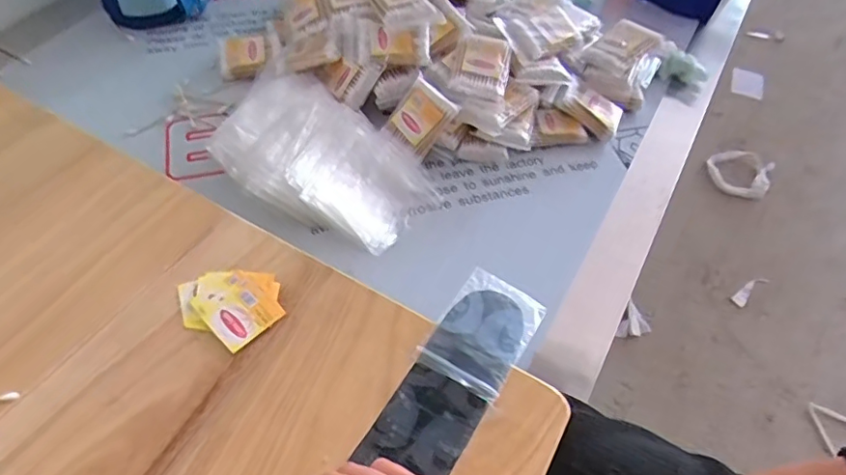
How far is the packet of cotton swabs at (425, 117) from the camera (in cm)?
58.2
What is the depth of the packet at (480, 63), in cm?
59.7
